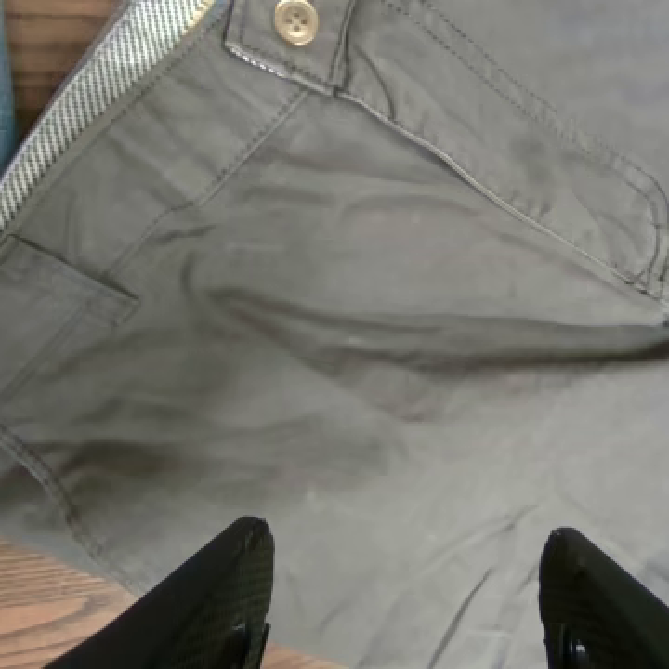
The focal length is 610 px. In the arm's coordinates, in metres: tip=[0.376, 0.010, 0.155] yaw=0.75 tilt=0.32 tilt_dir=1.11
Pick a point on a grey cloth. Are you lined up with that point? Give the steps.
Grey cloth: pixel (348, 309)
Where the gripper would land: (287, 286)
Error right in the picture: about 0.024 m
Error up in the picture: about -0.011 m
Picture right, in the arm's axes = (cos(yaw), sin(yaw)) = (cos(0.75), sin(0.75)) = (0.732, 0.682)
Picture up, in the arm's axes = (-sin(yaw), cos(yaw)) = (-0.682, 0.732)
Move = error right * picture right + error up * picture up = 0.024 * (0.732, 0.682) + (-0.011) * (-0.682, 0.732) = (0.025, 0.008) m
New position = tip + move = (0.376, 0.010) + (0.025, 0.008) = (0.401, 0.018) m
Length of the move = sqrt(0.025^2 + 0.008^2) = 0.026 m
Lined up (within 0.02 m)? 0.026 >= 0.02, so no
